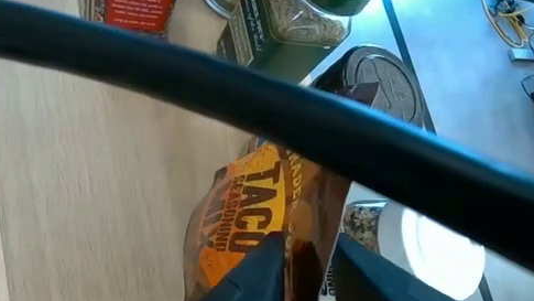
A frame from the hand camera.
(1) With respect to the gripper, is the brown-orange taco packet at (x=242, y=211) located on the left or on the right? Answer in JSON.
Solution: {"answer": "left"}
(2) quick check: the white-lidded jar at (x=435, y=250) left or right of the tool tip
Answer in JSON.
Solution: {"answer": "right"}
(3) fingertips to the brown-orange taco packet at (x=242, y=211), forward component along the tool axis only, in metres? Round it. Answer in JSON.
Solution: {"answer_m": 0.02}
